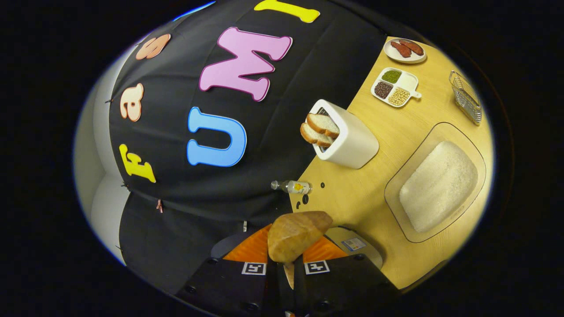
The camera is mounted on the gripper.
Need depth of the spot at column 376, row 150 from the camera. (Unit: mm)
I'd say 354 millimeters.

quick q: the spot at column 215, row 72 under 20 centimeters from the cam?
nope

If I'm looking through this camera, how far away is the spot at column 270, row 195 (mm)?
Its depth is about 983 millimeters.

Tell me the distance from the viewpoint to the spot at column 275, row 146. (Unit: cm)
Somewhere near 70.0 centimeters.

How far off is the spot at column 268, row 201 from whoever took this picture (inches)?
40.2 inches.

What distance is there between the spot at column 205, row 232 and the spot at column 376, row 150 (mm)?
roughly 1250 millimeters

